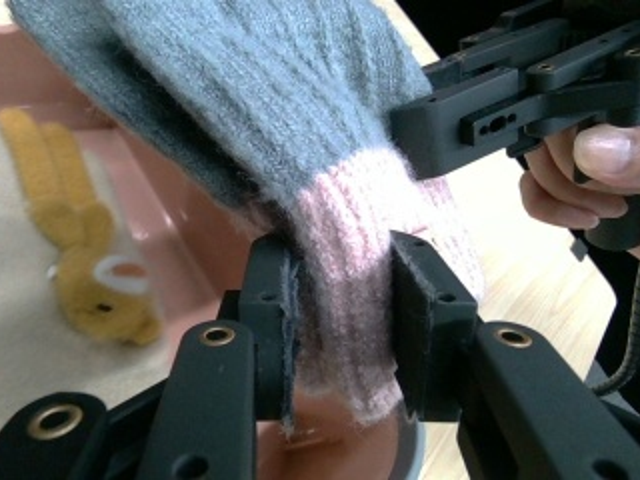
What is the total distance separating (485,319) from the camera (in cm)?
40.2

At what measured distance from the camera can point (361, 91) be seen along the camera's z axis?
0.121 meters

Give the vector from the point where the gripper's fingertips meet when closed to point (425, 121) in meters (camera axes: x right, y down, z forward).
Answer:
(0.026, -0.042, 0.013)

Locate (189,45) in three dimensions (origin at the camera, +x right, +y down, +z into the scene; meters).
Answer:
(-0.027, -0.040, 0.088)

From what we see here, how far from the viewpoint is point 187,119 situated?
9.6 cm

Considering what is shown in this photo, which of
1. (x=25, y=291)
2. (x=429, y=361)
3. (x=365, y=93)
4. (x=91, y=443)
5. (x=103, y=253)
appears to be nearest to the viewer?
(x=91, y=443)

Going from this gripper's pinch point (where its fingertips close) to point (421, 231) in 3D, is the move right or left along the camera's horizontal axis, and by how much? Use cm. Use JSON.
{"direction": "right", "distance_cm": 2.1}

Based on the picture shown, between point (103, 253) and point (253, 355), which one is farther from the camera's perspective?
point (103, 253)

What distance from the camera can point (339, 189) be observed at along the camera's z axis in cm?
9.3

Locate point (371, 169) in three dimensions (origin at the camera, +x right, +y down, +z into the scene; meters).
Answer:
(0.011, -0.016, 0.100)

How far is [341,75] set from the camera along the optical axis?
0.117 metres

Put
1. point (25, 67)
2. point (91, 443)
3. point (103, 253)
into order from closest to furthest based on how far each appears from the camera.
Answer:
point (91, 443)
point (103, 253)
point (25, 67)

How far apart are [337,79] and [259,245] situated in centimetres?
5.2

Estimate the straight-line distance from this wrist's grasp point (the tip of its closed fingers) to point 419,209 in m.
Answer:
0.026

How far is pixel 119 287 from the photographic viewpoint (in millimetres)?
172

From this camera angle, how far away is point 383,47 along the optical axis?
0.124 meters

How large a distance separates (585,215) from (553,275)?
0.376 meters

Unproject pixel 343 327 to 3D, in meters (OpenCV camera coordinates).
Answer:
(0.005, 0.018, 0.092)

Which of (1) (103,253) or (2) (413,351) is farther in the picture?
(1) (103,253)

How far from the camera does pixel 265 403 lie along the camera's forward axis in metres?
0.078

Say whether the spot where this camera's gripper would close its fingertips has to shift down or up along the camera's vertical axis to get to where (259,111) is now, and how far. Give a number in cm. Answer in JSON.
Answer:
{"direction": "up", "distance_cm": 3.5}

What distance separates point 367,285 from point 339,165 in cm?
2.7

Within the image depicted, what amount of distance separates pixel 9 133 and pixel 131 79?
160 mm

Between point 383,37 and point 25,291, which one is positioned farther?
point 25,291

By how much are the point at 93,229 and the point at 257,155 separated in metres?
0.139

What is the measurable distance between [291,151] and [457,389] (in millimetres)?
56

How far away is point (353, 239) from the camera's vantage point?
9.1 cm
